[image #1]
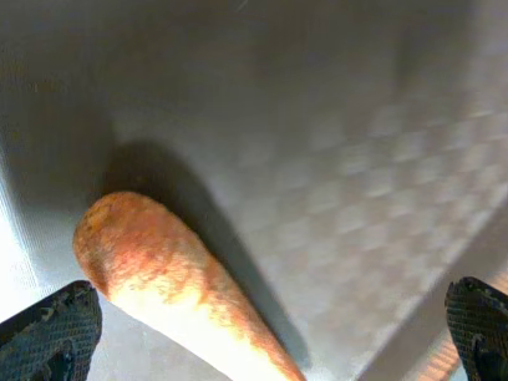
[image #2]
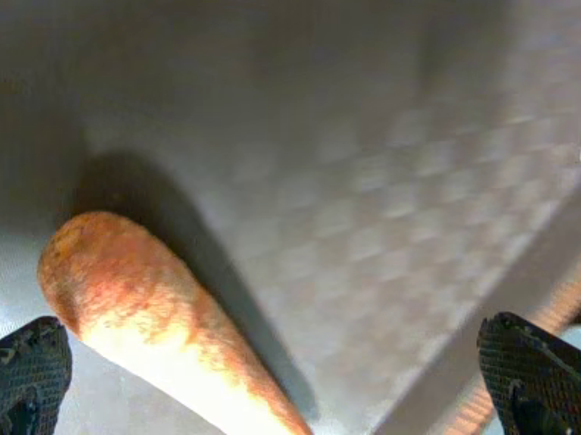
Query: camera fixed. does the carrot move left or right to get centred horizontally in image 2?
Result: right
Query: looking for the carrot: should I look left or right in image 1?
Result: left
